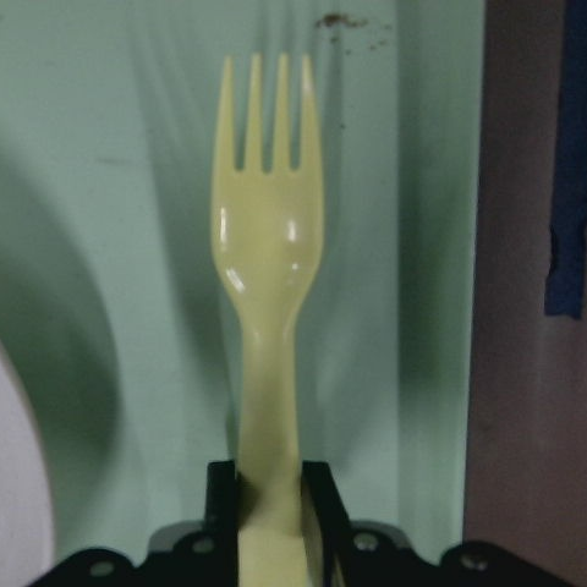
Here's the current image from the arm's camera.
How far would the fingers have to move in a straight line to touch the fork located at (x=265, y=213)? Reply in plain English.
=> About 8.2 centimeters.
